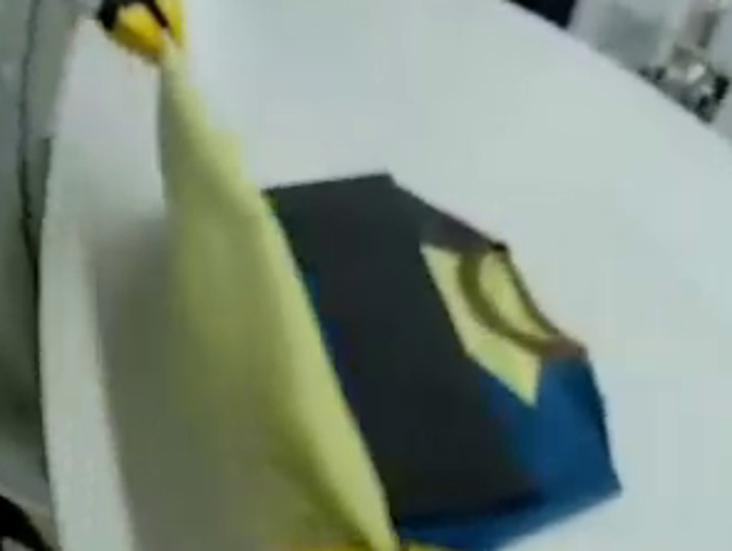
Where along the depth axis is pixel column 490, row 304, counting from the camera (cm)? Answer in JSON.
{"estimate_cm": 39.2}
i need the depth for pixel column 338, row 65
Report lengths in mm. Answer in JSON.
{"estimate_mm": 714}
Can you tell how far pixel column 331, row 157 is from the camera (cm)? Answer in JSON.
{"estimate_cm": 51.7}
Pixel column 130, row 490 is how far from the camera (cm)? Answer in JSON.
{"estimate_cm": 24.4}
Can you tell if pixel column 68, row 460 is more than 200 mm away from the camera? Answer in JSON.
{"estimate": true}
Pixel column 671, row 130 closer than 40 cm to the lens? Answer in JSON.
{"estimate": false}
